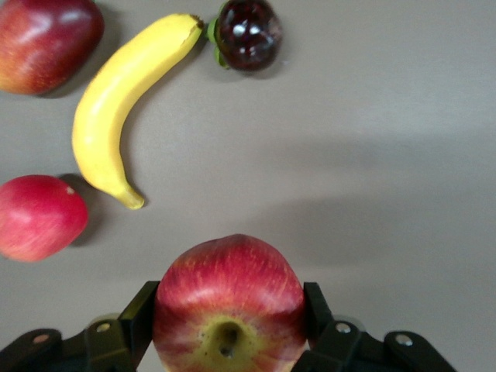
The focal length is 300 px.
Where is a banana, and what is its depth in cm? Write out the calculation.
Position in the image: (143, 60)
Edge pixels: (98, 189), (155, 22)
Size in pixels = √((155 - 98)² + (189 - 22)²) = 176 px
Physical size ≈ 16.1 cm
Distance from the camera = focal length × physical size / size in pixels = 300 × 16.1 / 176 = 27.4 cm
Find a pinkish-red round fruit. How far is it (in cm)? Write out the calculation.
Position in the image: (43, 215)
Edge pixels: (44, 175), (44, 258)
Size in pixels = 258 - 175 = 83 px
Physical size ≈ 7.5 cm
Distance from the camera = focal length × physical size / size in pixels = 300 × 7.5 / 83 = 27.1 cm
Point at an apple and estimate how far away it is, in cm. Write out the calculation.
Position in the image: (229, 313)
Edge pixels: (155, 303), (304, 303)
Size in pixels = 304 - 155 = 149 px
Physical size ≈ 6.6 cm
Distance from the camera = focal length × physical size / size in pixels = 300 × 6.6 / 149 = 13.3 cm
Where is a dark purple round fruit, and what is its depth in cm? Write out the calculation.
Position in the image: (249, 30)
Edge pixels: (215, 35), (281, 35)
Size in pixels = 281 - 215 = 66 px
Physical size ≈ 5.6 cm
Distance from the camera = focal length × physical size / size in pixels = 300 × 5.6 / 66 = 25.5 cm
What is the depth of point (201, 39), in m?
0.29
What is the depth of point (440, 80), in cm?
29.4
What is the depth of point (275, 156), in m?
0.31
